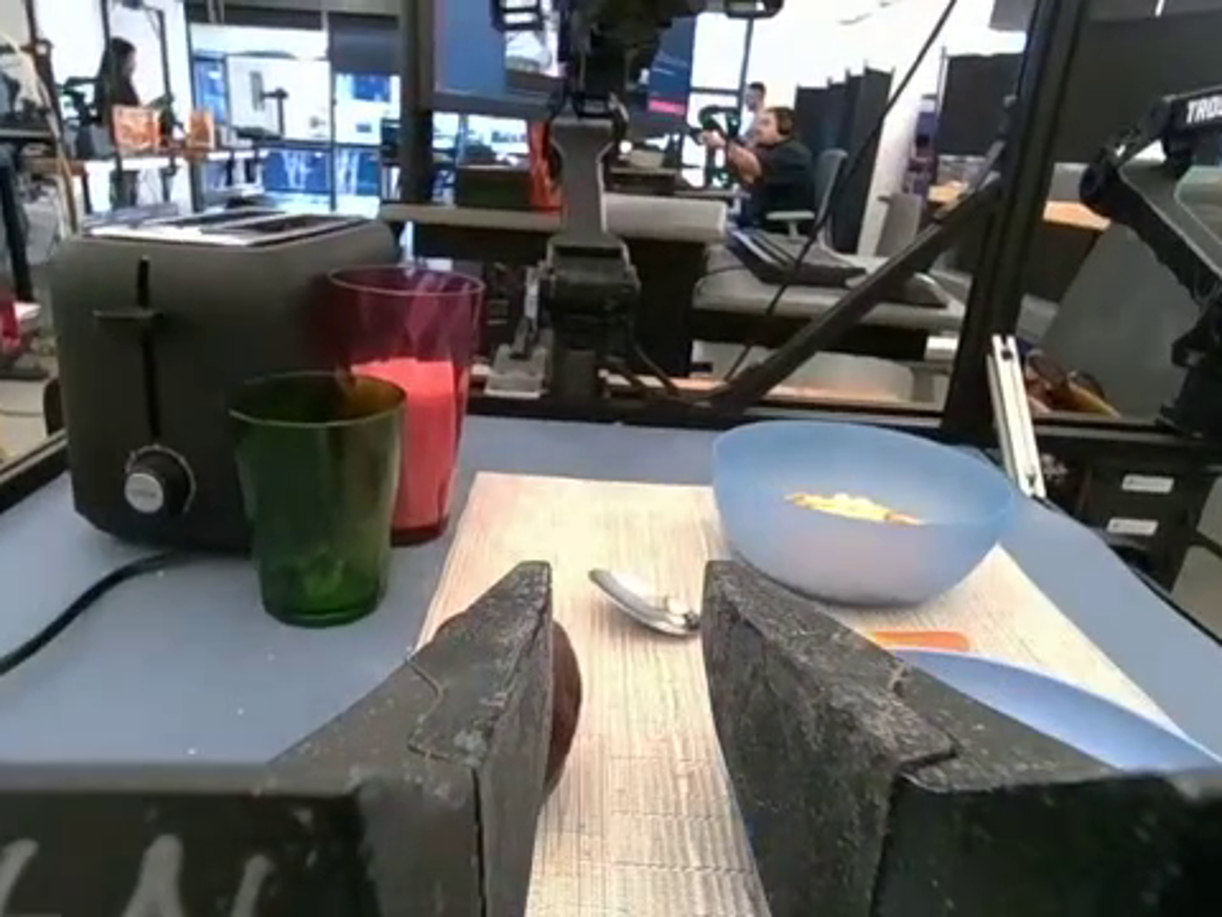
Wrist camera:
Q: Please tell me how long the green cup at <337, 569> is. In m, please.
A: My estimate is 0.132 m.
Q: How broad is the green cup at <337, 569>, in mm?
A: My estimate is 69 mm.
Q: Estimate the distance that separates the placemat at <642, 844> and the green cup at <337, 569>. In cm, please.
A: Estimated: 19.6 cm.
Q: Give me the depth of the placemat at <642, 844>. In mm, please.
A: That's 297 mm.
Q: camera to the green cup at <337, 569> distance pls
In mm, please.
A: Roughly 405 mm from the viewpoint.
